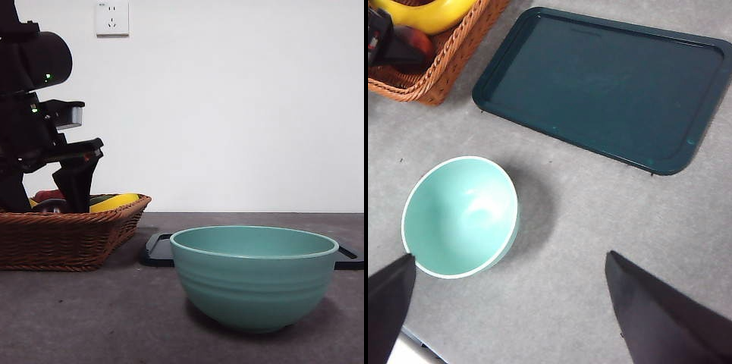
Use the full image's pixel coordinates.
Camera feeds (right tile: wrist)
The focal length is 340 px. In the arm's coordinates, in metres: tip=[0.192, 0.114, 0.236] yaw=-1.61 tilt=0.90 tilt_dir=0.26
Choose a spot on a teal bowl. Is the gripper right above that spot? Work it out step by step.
Teal bowl: at (460, 216)
Going straight down, the gripper lands at: (594, 320)
Offset right in the image ≈ -0.129 m
Offset up in the image ≈ 0.106 m
Image right, in the arm's axes = (cos(yaw), sin(yaw)) = (cos(-1.61), sin(-1.61)) = (-0.039, -0.999)
Image up, in the arm's axes = (-sin(yaw), cos(yaw)) = (0.999, -0.039)
Move = offset right * image right + offset up * image up = -0.129 * (-0.039, -0.999) + 0.106 * (0.999, -0.039) = (0.111, 0.125) m
Goal = tip + move = (0.192, 0.114) + (0.111, 0.125) = (0.303, 0.239) m
Distance to move = sqrt(0.111^2 + 0.125^2) = 0.167 m
Lined up (within 0.02 m)? 0.167 >= 0.02, so no
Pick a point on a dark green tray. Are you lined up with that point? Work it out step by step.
Dark green tray: at (603, 84)
Going straight down, the gripper lands at: (594, 320)
Offset right in the image ≈ 0.037 m
Offset up in the image ≈ 0.246 m
Image right, in the arm's axes = (cos(yaw), sin(yaw)) = (cos(-1.61), sin(-1.61)) = (-0.039, -0.999)
Image up, in the arm's axes = (-sin(yaw), cos(yaw)) = (0.999, -0.039)
Move = offset right * image right + offset up * image up = 0.037 * (-0.039, -0.999) + 0.246 * (0.999, -0.039) = (0.244, -0.047) m
Goal = tip + move = (0.192, 0.114) + (0.244, -0.047) = (0.436, 0.067) m
Distance to move = sqrt(0.244^2 + (-0.047)^2) = 0.248 m
Lined up (within 0.02 m)? 0.248 >= 0.02, so no
